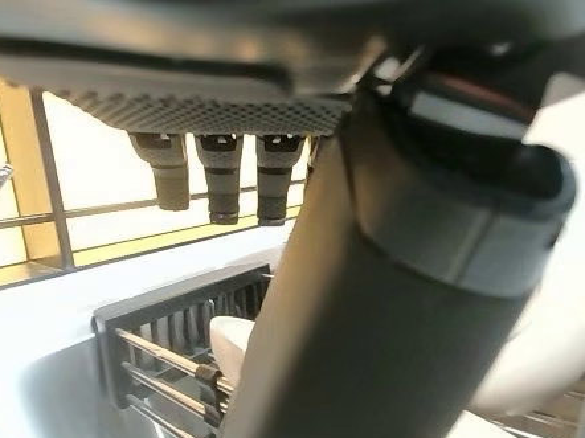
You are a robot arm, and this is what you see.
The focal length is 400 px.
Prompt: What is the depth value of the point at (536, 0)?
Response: 0.05 meters

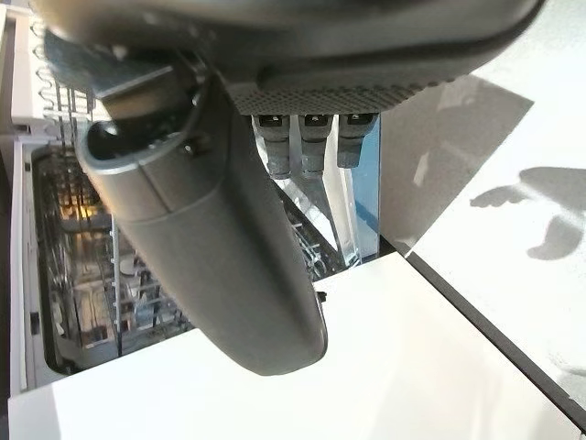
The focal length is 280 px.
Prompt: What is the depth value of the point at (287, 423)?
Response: 0.35 meters

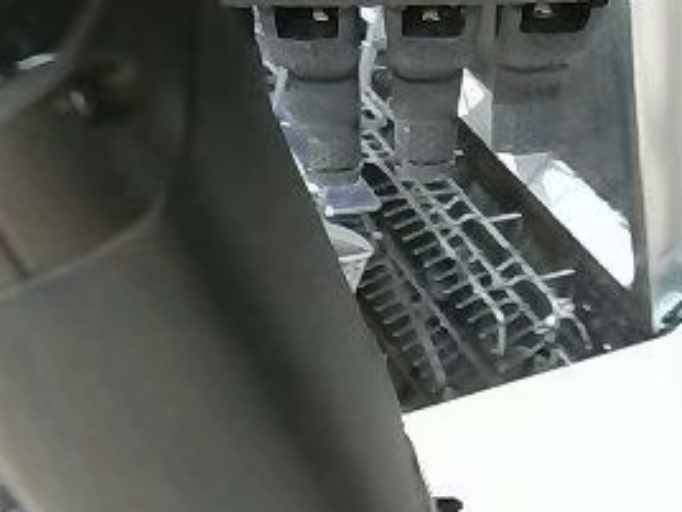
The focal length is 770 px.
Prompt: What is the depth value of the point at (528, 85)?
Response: 0.16 meters

